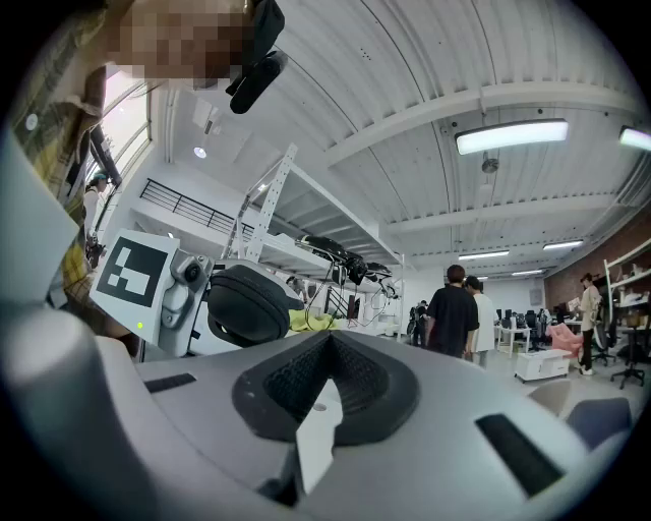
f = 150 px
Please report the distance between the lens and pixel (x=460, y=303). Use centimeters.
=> 115.4
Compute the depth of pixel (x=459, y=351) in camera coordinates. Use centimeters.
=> 101.7
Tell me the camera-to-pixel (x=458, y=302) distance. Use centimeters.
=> 116.8
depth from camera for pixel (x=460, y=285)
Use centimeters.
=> 131.7
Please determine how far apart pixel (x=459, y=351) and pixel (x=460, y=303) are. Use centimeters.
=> 45.0
